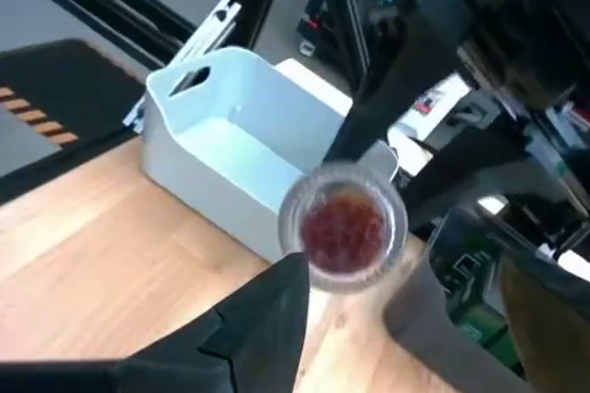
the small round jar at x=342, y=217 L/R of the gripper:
left
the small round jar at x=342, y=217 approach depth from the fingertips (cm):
2.7
